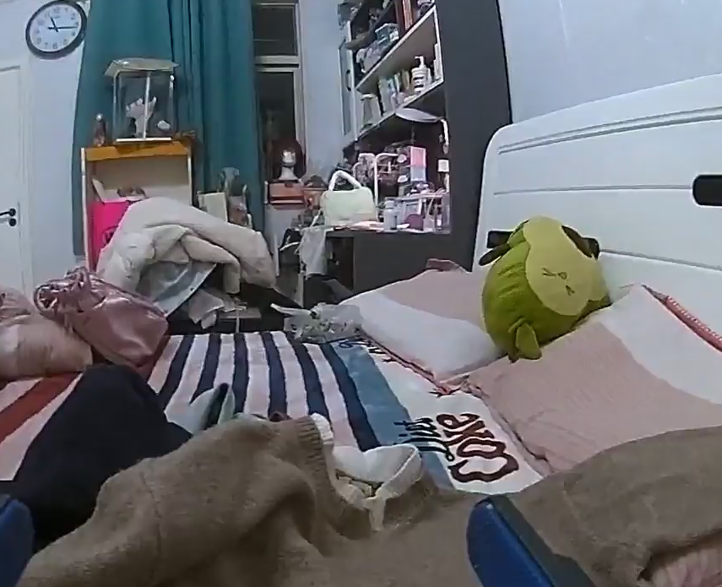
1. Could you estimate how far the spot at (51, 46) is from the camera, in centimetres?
about 258.0 cm
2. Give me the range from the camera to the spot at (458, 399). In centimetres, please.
about 88.6 cm
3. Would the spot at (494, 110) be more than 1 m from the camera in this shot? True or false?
true
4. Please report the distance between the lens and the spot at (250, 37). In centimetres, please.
about 283.3 cm
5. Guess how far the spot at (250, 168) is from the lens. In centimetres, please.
about 291.4 cm
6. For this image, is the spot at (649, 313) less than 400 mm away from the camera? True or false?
false
